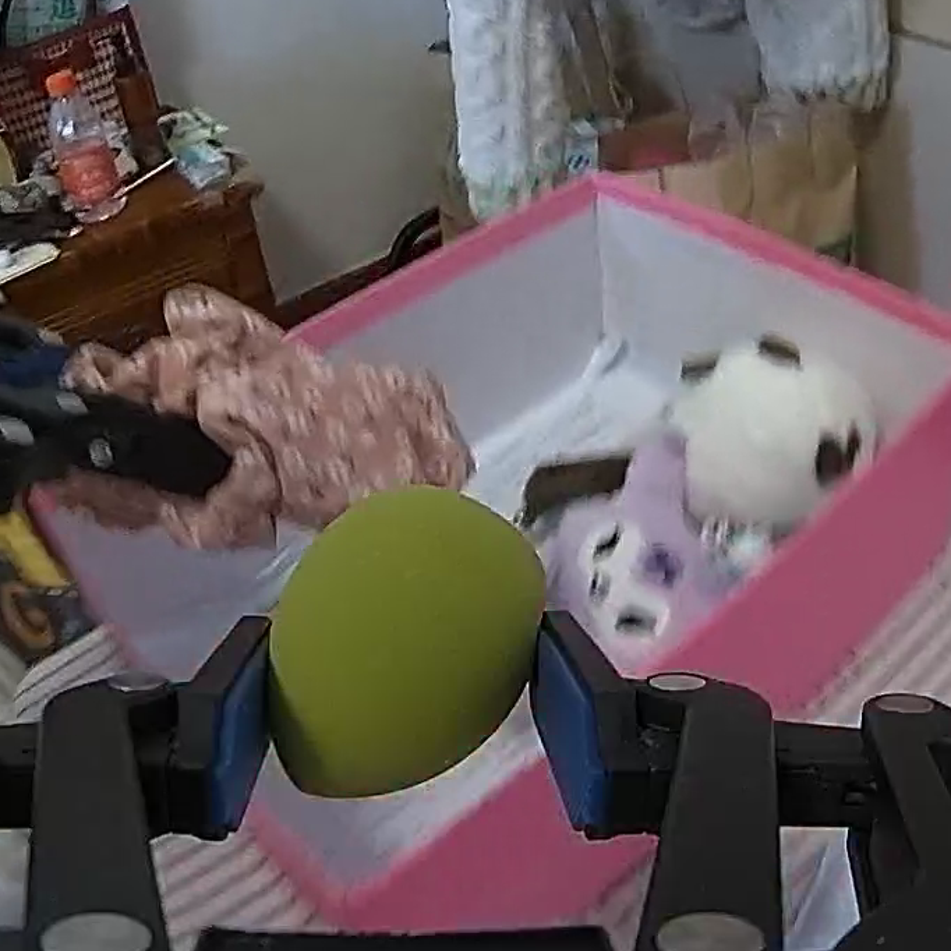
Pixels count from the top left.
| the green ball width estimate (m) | 0.035 |
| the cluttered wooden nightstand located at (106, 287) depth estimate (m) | 1.139 |
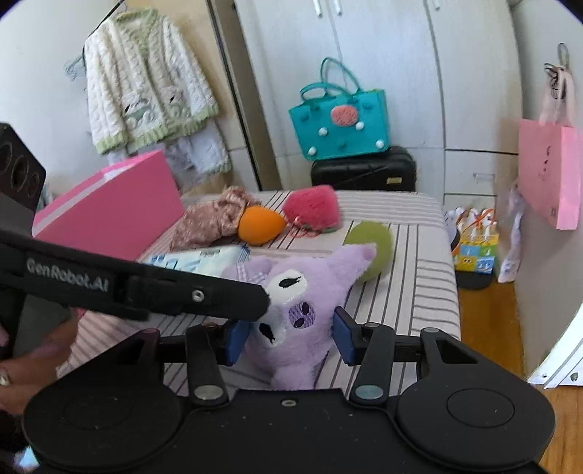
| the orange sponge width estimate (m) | 0.041 |
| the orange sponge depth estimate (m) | 0.273 |
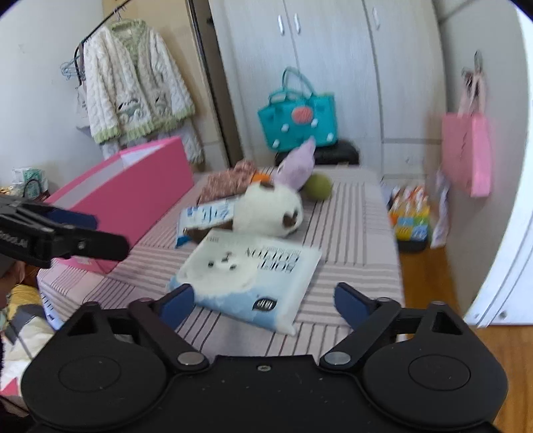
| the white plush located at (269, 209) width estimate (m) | 0.079 |
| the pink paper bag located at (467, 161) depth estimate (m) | 0.606 |
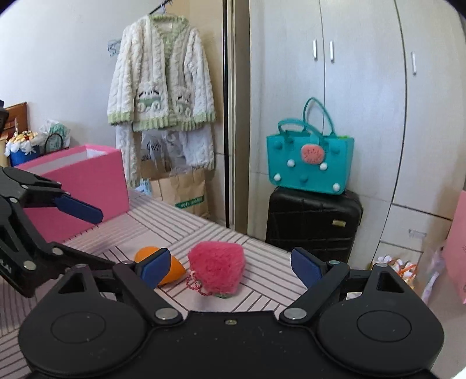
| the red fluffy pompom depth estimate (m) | 0.195 |
